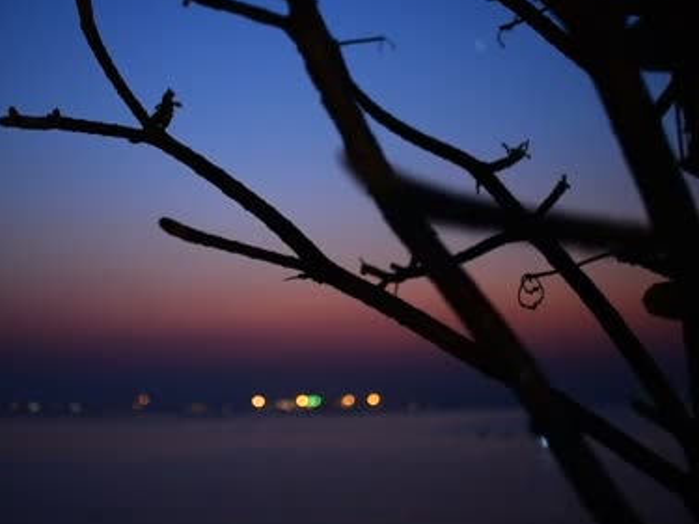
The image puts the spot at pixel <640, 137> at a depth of 662 millimetres.
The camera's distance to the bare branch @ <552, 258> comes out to 1039 millimetres.
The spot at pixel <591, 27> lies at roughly 687 millimetres from the camera.
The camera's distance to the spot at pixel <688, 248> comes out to 690 millimetres.
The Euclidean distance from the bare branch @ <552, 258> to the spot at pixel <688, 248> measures 349 millimetres.
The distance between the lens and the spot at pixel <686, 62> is 1055 millimetres.
